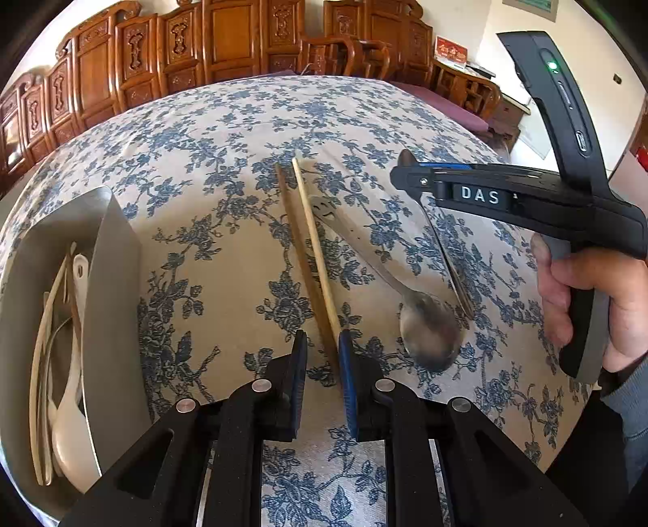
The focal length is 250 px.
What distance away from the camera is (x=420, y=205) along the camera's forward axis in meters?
0.208

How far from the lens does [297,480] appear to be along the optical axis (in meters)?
0.091

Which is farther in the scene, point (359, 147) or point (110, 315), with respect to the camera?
point (359, 147)

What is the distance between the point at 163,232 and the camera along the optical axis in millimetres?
166

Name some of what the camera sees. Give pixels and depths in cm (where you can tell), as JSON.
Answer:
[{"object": "smiley handle", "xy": [429, 335], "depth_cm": 13.6}, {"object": "grey utensil tray", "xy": [109, 308]}]

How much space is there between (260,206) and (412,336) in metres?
0.147

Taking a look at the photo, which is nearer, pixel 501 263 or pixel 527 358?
pixel 527 358

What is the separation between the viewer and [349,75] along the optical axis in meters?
0.590

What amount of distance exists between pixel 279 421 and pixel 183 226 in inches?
6.54

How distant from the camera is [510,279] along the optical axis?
0.583 ft

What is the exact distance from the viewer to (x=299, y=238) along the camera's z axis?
17.5 cm

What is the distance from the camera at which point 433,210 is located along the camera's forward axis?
21.2cm

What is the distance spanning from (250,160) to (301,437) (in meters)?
0.239

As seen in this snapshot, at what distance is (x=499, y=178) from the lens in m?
0.084

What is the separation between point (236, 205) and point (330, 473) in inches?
7.62

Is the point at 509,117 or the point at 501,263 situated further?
the point at 509,117

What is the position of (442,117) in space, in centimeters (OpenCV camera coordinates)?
(25.7, -34.2, 41.4)

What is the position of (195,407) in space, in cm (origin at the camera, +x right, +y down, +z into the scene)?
(-4.0, 4.1, 6.2)
